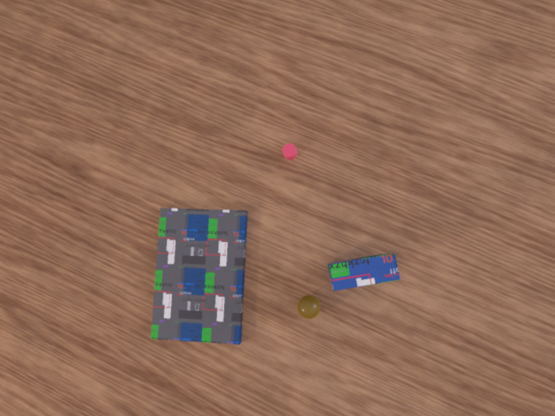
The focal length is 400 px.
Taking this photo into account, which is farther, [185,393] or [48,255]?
[48,255]

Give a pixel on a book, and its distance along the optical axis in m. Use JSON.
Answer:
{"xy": [200, 275], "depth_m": 0.714}

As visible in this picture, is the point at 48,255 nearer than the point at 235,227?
No

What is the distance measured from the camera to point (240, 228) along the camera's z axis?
28.22 inches

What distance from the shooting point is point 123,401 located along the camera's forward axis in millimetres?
716

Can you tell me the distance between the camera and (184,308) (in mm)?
709

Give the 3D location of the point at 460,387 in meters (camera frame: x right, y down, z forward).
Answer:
(0.303, 0.298, 0.657)

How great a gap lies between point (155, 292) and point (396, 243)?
17.26 inches

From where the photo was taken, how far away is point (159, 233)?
732 mm

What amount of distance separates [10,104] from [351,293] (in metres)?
0.772

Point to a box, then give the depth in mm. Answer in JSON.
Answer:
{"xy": [364, 271], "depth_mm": 524}

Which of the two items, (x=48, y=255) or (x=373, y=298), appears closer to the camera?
(x=373, y=298)

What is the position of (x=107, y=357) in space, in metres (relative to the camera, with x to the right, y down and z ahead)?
(-0.311, 0.274, 0.729)

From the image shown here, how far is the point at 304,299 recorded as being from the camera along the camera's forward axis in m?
0.672

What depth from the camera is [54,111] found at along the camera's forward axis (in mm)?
806

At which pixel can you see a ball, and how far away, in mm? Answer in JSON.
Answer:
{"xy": [308, 307], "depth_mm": 663}

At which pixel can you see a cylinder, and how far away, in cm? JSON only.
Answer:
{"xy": [289, 151], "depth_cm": 72.0}

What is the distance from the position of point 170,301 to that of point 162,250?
9.4cm

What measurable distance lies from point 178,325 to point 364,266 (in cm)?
36.6

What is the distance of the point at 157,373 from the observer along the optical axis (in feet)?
2.348

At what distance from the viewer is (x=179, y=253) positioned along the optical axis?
72.3 centimetres
